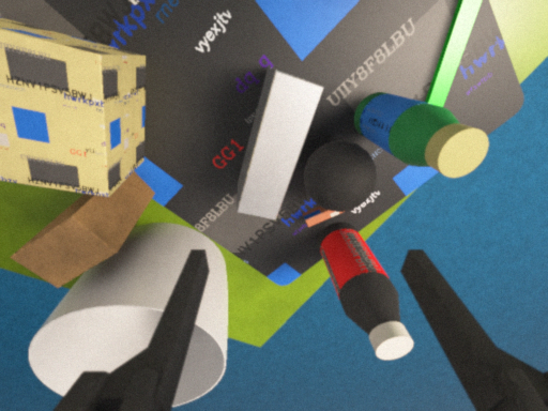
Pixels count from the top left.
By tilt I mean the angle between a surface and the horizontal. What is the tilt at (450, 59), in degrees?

1

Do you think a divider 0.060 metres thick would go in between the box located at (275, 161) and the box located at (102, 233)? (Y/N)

Y

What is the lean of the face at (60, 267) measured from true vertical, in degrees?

90

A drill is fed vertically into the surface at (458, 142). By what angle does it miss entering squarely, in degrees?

0

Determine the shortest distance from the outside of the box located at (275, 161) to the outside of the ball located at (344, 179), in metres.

0.020

